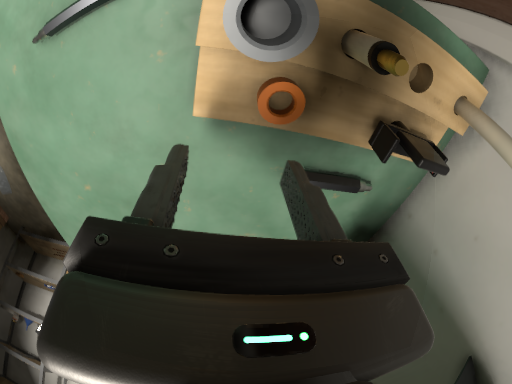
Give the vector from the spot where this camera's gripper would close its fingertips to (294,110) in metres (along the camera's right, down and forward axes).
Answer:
(0.044, -0.048, 0.023)

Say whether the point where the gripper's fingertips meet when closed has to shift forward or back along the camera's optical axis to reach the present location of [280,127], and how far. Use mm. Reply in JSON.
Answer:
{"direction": "forward", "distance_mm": 49}

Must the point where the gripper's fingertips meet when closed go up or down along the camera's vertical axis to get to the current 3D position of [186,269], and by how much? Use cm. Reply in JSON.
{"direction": "down", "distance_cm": 3.8}

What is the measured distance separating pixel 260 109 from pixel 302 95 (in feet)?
0.12

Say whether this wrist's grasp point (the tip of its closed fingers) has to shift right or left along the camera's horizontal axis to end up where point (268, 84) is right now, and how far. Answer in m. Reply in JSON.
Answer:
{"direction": "right", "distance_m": 0.022}

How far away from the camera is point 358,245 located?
7.5cm

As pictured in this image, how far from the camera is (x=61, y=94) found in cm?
15.7

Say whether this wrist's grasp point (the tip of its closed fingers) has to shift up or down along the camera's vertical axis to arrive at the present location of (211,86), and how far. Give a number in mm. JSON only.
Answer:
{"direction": "up", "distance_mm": 67}

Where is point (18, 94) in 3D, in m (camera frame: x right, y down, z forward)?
(-0.269, -0.110, 0.139)

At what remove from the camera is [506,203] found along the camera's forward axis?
0.14m

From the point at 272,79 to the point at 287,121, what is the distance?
37 millimetres

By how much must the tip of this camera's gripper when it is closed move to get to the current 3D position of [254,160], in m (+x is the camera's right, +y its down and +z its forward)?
(0.011, -0.015, 0.090)

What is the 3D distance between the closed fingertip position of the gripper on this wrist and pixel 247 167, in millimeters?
97

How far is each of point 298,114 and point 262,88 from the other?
36 millimetres

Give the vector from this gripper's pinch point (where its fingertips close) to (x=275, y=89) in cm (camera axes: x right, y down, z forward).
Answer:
(2.8, -6.0, 1.0)

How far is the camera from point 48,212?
0.28 metres

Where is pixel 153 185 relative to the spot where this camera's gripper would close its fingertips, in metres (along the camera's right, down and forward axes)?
(-0.034, 0.015, -0.054)

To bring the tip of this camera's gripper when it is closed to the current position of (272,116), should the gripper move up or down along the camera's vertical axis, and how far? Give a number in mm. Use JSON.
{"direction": "up", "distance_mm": 43}

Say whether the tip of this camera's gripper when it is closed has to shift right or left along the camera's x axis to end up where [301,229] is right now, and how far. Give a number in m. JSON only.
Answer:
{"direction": "right", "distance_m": 0.036}

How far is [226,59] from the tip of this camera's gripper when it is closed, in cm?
8.3
